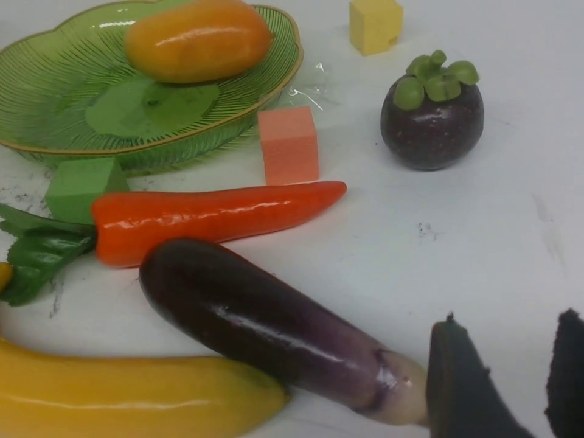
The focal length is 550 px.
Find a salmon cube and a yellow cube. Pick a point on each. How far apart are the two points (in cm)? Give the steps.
Salmon cube: pixel (289, 146), depth ≈ 34.0 cm
Yellow cube: pixel (375, 25), depth ≈ 46.5 cm
Offset across the image ≈ 14.0 cm
Depth offset = 46.5 - 34.0 = 12.5 cm
Total distance = sqrt(offset across the image^2 + depth offset^2) = sqrt(14.0^2 + 12.5^2) = 18.8 cm
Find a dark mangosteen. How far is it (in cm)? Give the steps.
Location: (433, 128)
Edge pixels: (397, 80), (475, 145)
Size in the image = sqrt((475 - 397)^2 + (145 - 80)^2) = 102 px
Physical size ≈ 6.3 cm
Distance = focal length * physical size / size in the image = 550 * 6.3 / 102 = 34.0 cm
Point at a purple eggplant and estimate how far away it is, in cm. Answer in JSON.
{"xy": [258, 322], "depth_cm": 23.5}
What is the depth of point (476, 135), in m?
0.339
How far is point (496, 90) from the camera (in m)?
0.420
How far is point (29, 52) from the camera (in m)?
0.446
